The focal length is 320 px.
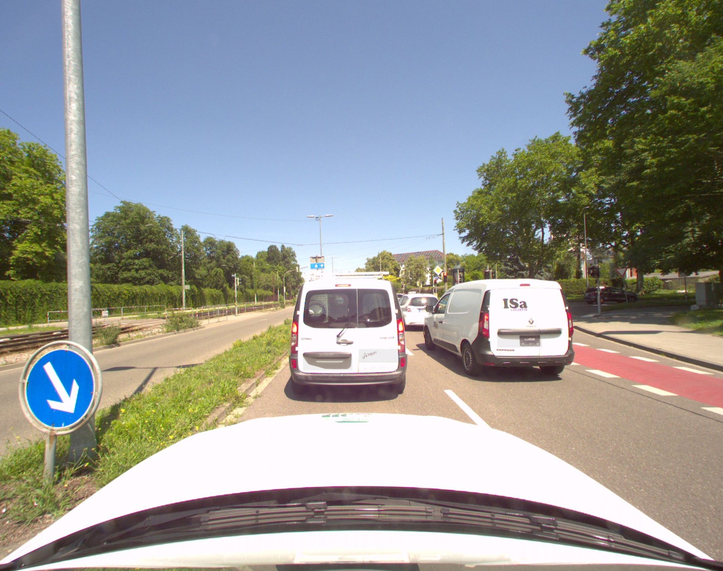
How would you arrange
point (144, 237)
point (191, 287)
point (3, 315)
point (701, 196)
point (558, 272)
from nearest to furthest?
point (701, 196) < point (3, 315) < point (144, 237) < point (191, 287) < point (558, 272)

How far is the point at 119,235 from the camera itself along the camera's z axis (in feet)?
133

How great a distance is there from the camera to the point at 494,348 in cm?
555

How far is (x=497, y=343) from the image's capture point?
18.2 feet

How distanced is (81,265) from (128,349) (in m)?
21.2

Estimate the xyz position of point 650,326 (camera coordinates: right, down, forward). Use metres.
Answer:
(10.59, 1.51, 12.39)

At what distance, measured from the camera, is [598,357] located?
7.52m

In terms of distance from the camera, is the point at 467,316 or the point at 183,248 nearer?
the point at 467,316

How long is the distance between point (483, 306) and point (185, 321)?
14739mm

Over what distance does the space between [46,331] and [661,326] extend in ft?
93.2

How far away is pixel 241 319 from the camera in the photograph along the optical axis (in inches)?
910

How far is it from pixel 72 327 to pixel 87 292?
882cm

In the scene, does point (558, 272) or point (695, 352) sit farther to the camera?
point (558, 272)

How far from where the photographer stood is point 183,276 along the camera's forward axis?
40.9m

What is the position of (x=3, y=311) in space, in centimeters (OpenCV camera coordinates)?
(-2266, 164, 1867)

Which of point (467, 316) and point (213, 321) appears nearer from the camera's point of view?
point (467, 316)

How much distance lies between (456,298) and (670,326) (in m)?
10.3

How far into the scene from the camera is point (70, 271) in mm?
24018

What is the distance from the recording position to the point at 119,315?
28.8 m

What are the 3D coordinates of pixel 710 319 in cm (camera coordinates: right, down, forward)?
(1242, 122, 1215)

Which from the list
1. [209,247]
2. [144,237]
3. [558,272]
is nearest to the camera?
[144,237]

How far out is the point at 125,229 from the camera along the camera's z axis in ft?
138

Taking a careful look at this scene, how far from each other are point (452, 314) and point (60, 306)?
2935 centimetres
